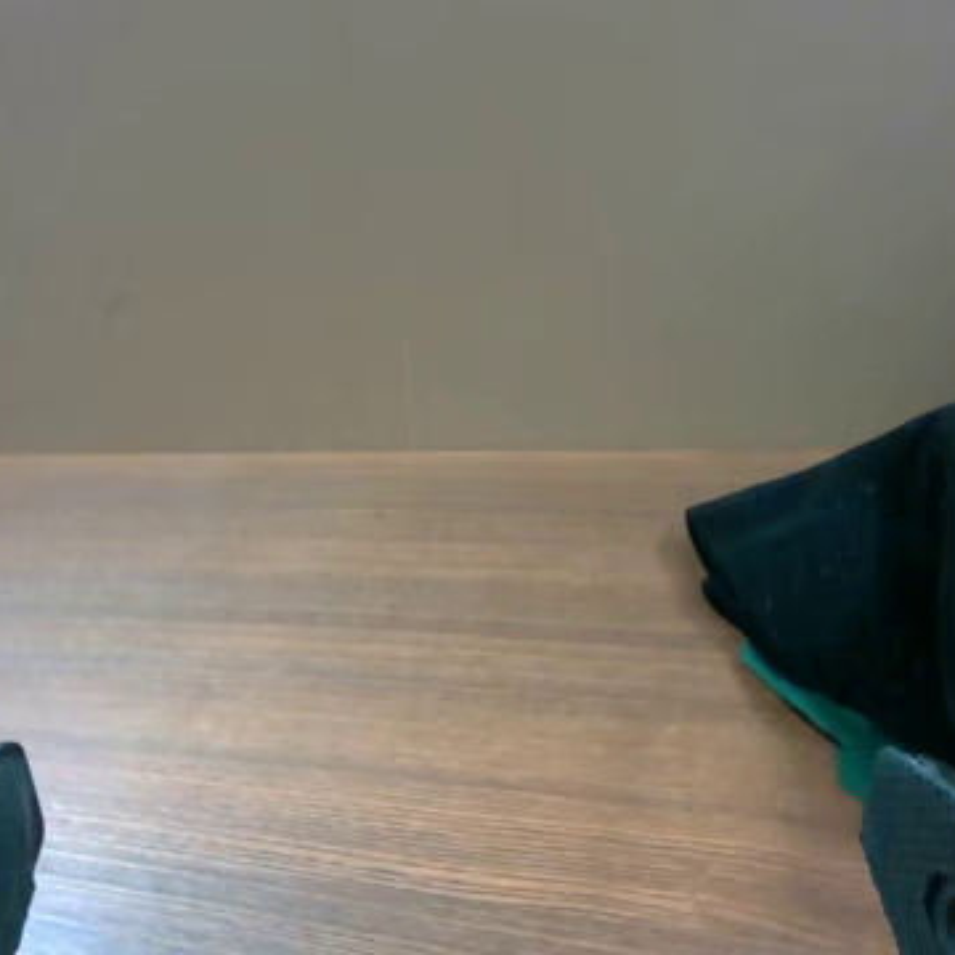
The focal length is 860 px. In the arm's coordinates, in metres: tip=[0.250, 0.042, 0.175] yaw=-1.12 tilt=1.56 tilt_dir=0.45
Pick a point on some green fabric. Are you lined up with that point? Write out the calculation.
Green fabric: pixel (831, 717)
Spot straight below the gripper: below the picture
Offset right in the picture ≈ 0.128 m
Offset up in the picture ≈ 0.202 m
Picture right, in the arm's axes = (cos(yaw), sin(yaw)) = (cos(-1.12), sin(-1.12)) = (0.436, -0.900)
Picture up, in the arm's axes = (-sin(yaw), cos(yaw)) = (0.900, 0.436)
Move = offset right × picture right + offset up × picture up = 0.128 × (0.436, -0.900) + 0.202 × (0.900, 0.436) = (0.238, -0.027) m
Target = tip + move = (0.250, 0.042) + (0.238, -0.027) = (0.488, 0.015) m
Distance to move = √(0.238² + (-0.027)²) = 0.240 m
Lined up (within 0.02 m)? 0.240 ≥ 0.02, so no
